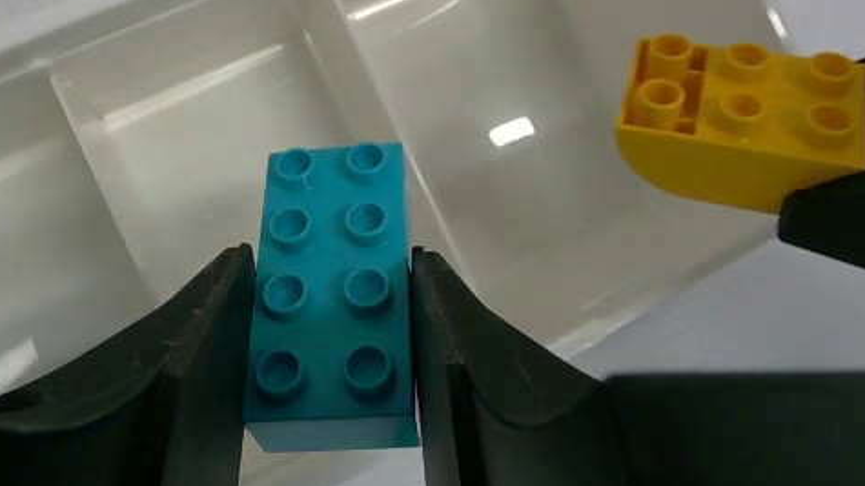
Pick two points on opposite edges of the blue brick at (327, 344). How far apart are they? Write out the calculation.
Physical size ≈ 6.3 cm
Edges: (320, 148), (332, 450)
Apparent size = √((332 − 320)² + (450 − 148)²) = 302 px
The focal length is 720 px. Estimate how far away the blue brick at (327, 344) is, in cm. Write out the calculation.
Depth = focal length × physical size ÷ apparent size = 720 × 6.3 ÷ 302 = 15.0 cm
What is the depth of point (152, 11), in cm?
20.1
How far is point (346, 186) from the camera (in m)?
0.153
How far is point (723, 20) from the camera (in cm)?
23.9
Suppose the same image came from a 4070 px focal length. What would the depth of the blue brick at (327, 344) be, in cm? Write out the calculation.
Depth = focal length × physical size ÷ apparent size = 4070 × 6.3 ÷ 302 = 84.9 cm
